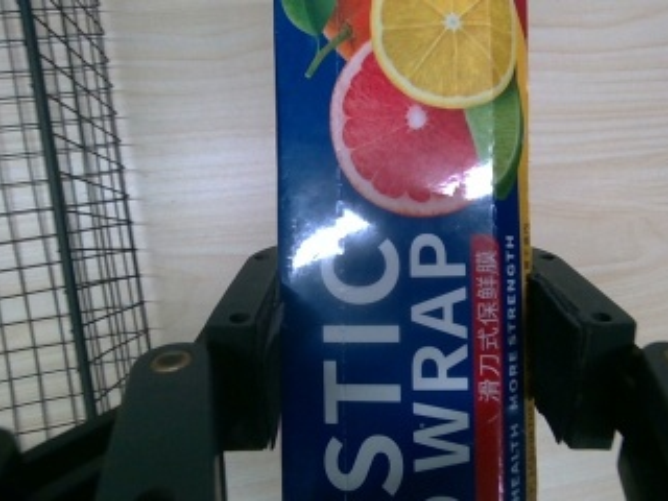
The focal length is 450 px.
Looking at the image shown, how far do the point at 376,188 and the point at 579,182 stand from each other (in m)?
0.213

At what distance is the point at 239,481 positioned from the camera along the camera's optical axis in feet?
0.770

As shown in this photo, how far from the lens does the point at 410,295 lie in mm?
82

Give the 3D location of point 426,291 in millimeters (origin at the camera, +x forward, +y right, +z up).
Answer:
(81, 17, -7)

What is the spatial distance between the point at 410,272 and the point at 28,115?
0.719 feet

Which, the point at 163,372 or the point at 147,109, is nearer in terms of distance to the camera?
the point at 163,372

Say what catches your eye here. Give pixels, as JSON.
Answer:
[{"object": "wire basket", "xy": [13, 209]}]

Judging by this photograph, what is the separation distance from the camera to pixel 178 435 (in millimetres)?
54

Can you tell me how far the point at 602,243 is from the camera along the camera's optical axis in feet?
0.826

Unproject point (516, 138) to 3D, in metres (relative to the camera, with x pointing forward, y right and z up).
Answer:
(0.082, 0.034, 0.021)

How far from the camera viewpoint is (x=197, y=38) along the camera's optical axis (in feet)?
0.742

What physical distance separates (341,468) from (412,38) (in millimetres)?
79

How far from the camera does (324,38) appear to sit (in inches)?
3.33

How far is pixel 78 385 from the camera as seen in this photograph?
0.225m

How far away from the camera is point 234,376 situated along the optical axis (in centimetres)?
7.4

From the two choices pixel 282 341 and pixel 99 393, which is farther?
pixel 99 393
